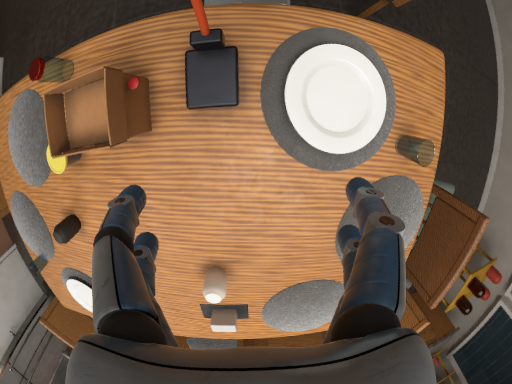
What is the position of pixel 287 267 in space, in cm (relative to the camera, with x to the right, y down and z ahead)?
(9.8, 23.5, 61.3)

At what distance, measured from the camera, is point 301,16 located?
1.140 ft

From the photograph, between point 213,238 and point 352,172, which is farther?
point 213,238

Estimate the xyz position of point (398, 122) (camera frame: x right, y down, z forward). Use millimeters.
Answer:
(385, -188, 449)

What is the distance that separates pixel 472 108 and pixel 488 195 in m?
1.186

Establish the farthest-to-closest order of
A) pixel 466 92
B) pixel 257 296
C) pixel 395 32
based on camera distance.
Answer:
pixel 466 92, pixel 257 296, pixel 395 32

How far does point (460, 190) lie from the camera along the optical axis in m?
1.440

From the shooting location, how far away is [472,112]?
1119 mm

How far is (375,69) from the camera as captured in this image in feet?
1.236

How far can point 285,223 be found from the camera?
54.9 cm

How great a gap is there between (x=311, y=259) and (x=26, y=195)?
1131mm

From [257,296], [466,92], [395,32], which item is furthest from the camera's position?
[466,92]

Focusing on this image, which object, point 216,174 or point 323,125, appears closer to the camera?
point 323,125

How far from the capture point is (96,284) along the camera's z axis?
4.4cm

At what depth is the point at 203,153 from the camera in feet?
1.532

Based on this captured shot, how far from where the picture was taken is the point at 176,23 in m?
0.341

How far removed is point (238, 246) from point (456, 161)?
214.2 centimetres

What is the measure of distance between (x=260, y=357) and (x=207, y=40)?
399 millimetres

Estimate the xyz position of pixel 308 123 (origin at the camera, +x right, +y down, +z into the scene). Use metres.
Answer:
(0.115, -0.150, 0.430)

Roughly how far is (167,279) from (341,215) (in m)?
0.593

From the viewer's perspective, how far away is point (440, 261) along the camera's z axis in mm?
627

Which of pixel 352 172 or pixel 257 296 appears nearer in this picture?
pixel 352 172

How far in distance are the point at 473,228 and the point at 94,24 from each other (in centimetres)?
240.3
